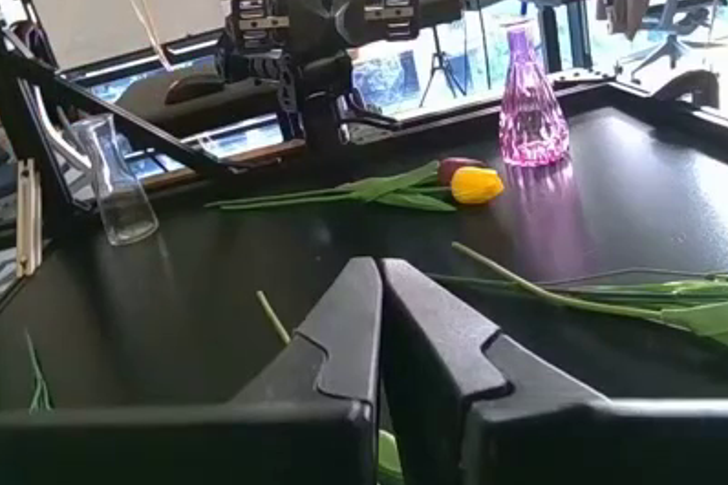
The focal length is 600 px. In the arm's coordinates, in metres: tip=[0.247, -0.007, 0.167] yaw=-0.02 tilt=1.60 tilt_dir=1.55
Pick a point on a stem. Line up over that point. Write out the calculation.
Stem: at (549, 297)
Spot straight below the gripper: below the image
Offset right in the image ≈ 0.096 m
Offset up in the image ≈ 0.245 m
Image right, in the arm's axes = (cos(yaw), sin(yaw)) = (cos(-0.02), sin(-0.02)) = (1.000, -0.020)
Image up, in the arm's axes = (-sin(yaw), cos(yaw)) = (0.020, 1.000)
Move = offset right · image right + offset up · image up = 0.096 · (1.000, -0.020) + 0.245 · (0.020, 1.000) = (0.101, 0.243) m
New position = tip + move = (0.247, -0.007) + (0.101, 0.243) = (0.348, 0.236) m
Length of the move = √(0.101² + 0.243²) = 0.263 m
Lined up before moving (within 0.02 m)? 0.263 ≥ 0.02, so no
